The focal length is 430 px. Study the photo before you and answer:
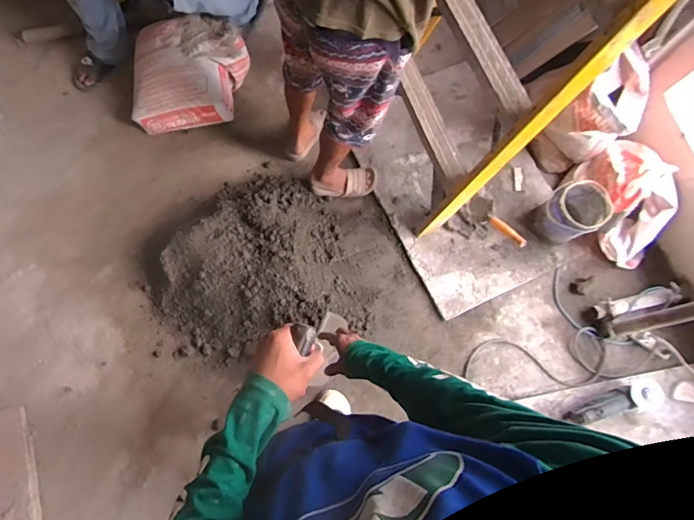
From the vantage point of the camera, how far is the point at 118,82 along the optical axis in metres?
1.593

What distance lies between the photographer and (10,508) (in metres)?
1.103

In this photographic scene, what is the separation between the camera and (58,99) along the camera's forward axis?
1569 millimetres

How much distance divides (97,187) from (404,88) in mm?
1160

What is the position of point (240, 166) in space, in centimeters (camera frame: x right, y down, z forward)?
(-40.9, -35.8, 159.3)

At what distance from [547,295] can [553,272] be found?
0.086m

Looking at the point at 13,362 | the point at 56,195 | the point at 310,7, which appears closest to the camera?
the point at 310,7

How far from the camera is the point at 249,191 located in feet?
5.089

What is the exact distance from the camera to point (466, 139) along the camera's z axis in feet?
5.795

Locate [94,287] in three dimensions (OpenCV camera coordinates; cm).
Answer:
(-87.9, 9.7, 141.0)

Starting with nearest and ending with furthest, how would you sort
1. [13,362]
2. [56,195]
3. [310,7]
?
[310,7] → [13,362] → [56,195]

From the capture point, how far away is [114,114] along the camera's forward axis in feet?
5.121

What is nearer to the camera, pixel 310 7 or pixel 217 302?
pixel 310 7

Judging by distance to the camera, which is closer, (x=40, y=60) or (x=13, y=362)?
(x=13, y=362)

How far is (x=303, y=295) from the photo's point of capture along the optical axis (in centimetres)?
138.4

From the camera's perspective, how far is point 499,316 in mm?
1557

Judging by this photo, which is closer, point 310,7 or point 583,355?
point 310,7

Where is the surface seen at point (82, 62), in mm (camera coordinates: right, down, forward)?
(-1021, -760, 1557)

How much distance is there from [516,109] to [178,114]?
1112mm

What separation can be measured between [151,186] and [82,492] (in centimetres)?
100.0

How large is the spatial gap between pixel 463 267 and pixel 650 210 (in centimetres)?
65.6

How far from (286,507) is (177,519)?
5.23 inches

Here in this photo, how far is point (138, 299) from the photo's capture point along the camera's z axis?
1399 millimetres
